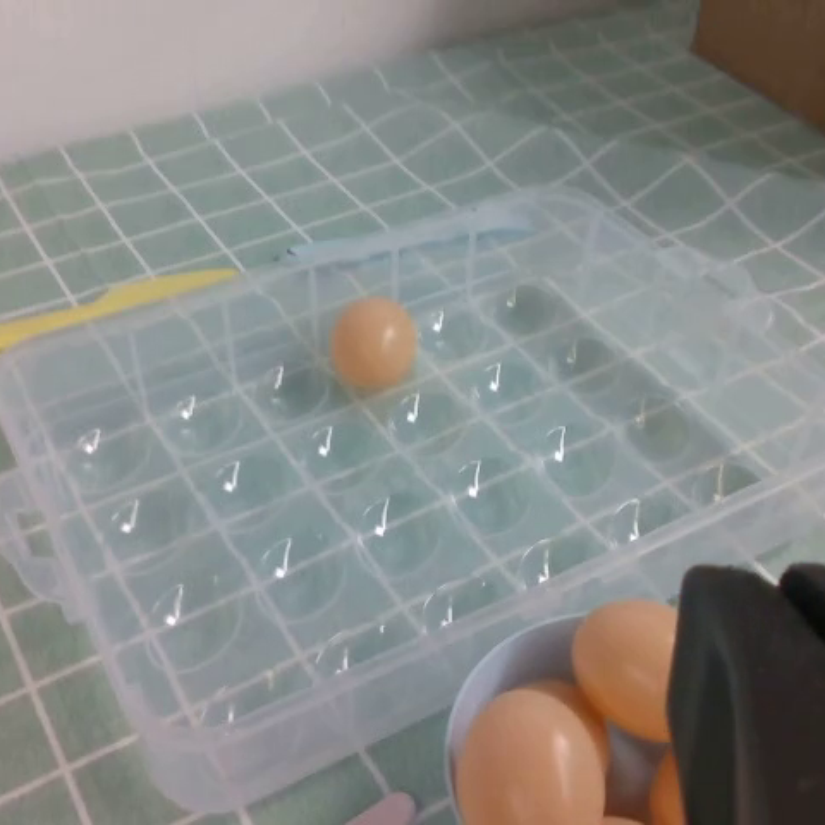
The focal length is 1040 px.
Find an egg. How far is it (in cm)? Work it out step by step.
Location: (623, 645)
Edges: (619, 725), (626, 602)
Size in the image = √((626 - 619)² + (725 - 602)²) = 123 px
Real size ≈ 4.0 cm
Distance from the camera = focal length × real size / size in the image = 1040 × 4.0 / 123 = 33.8 cm
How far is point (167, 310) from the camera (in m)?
0.481
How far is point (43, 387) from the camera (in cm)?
48.1
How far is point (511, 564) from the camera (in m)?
0.440
